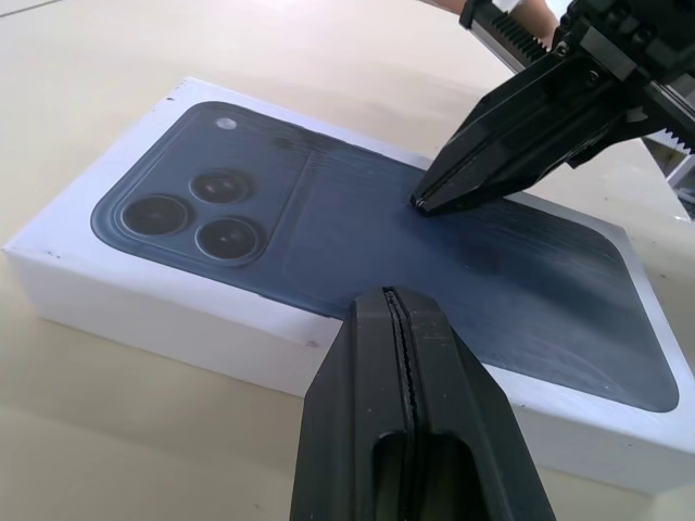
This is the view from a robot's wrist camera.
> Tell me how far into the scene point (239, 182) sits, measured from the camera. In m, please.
Roughly 0.126 m.
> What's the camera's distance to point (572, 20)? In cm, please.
It's 13.4 cm away.
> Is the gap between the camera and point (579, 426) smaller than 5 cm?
no
